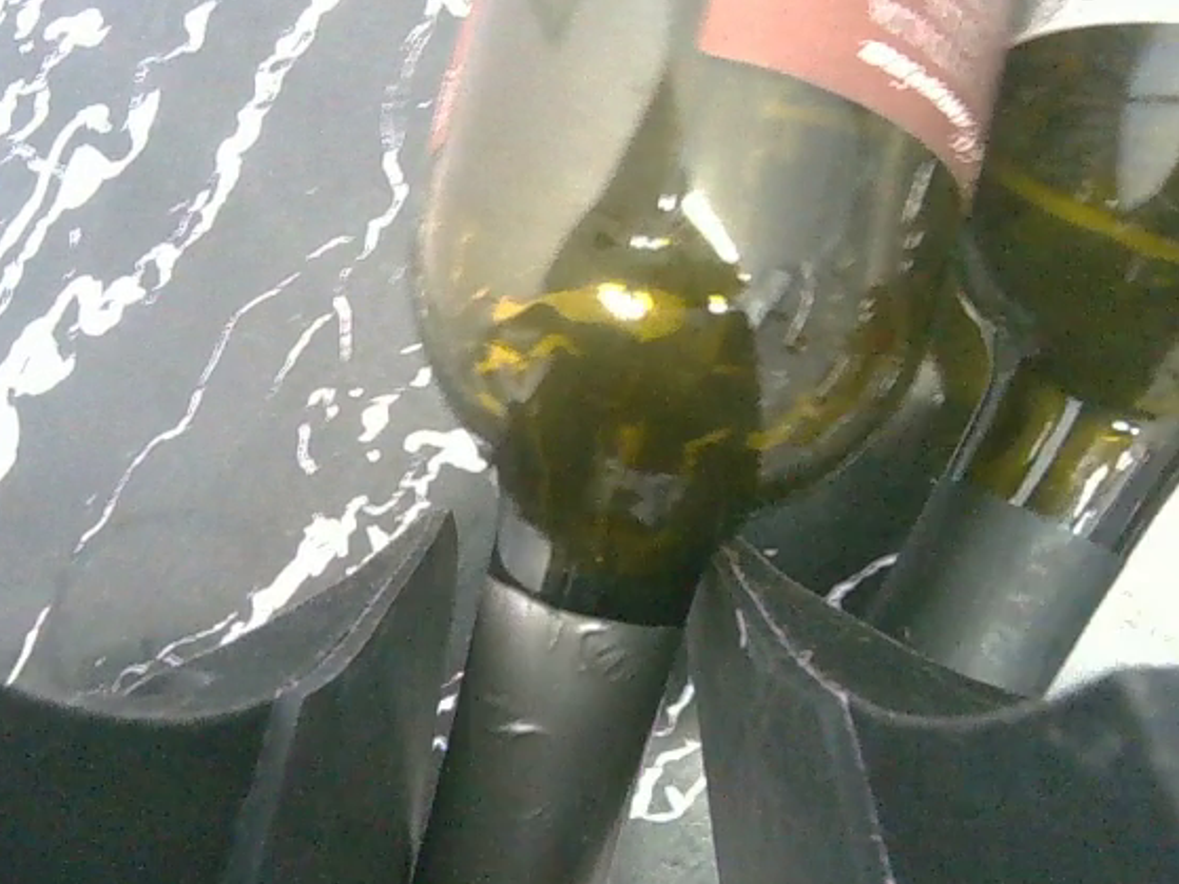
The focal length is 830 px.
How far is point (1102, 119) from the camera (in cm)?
10.4
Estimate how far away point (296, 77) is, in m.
0.232
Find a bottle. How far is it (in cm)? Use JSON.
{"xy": [709, 138], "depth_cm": 9.7}
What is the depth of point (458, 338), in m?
0.109
